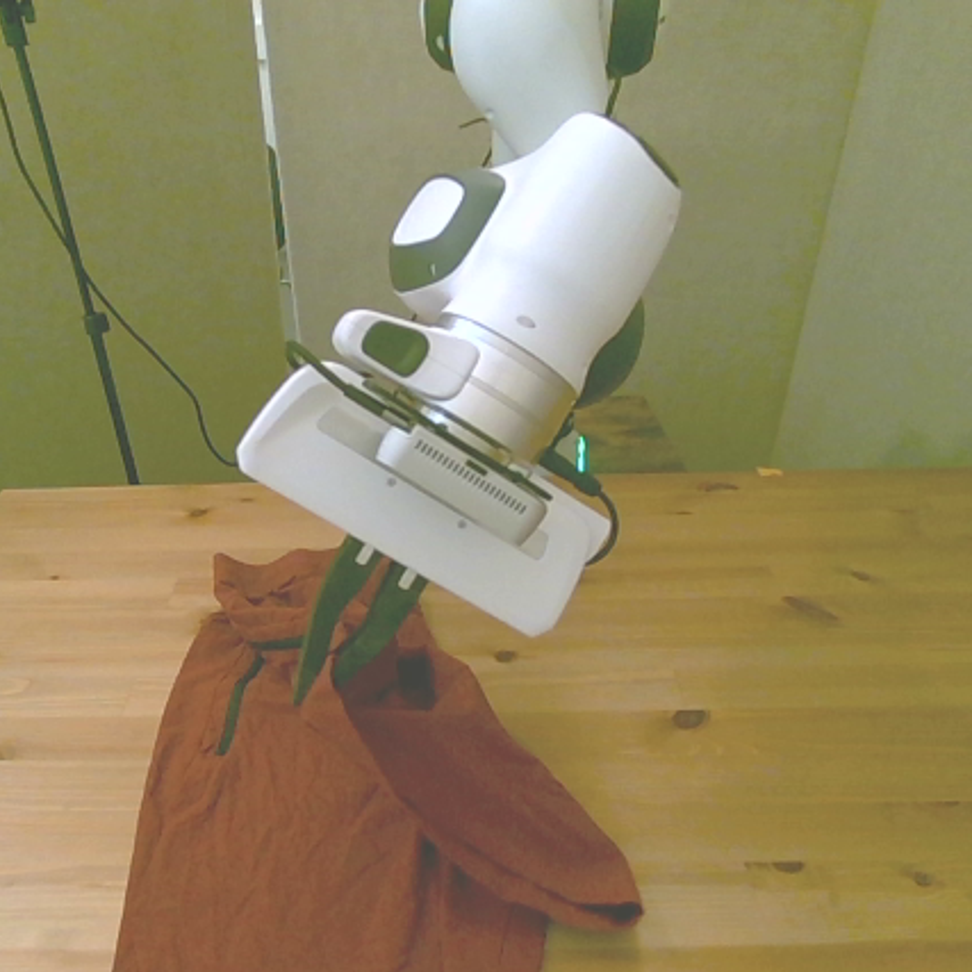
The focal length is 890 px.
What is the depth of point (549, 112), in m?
0.63
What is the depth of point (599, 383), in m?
0.57
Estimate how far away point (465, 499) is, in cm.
48.3
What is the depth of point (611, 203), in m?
0.44
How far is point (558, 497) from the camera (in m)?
0.49
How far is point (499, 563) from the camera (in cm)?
48.9
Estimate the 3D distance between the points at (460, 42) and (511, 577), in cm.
40.8
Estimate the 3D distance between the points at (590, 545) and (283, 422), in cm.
18.3
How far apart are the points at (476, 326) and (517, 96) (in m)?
0.28
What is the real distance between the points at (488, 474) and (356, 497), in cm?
7.1
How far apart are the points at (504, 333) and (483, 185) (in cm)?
9.9
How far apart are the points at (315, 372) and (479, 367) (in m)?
0.08
